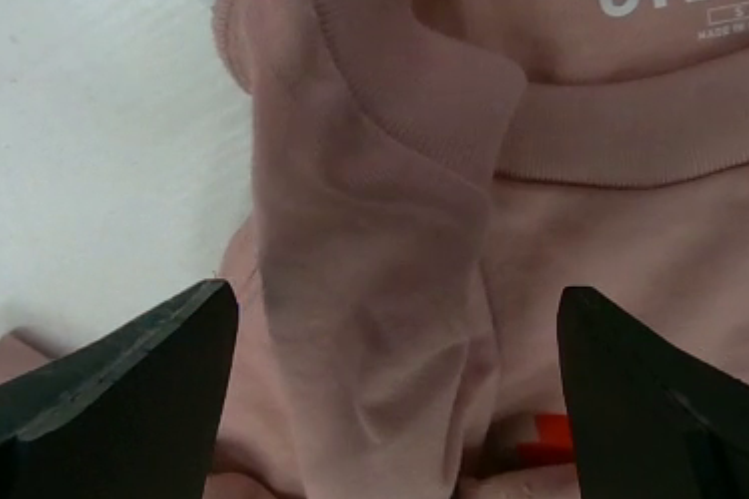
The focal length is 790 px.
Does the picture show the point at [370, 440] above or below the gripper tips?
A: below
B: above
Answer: A: below
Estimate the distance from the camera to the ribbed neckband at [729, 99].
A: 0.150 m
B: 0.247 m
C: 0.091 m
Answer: A: 0.150 m
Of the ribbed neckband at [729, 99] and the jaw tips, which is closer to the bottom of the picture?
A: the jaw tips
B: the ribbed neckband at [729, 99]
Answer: A: the jaw tips
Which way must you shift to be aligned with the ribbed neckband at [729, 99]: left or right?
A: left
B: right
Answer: B: right
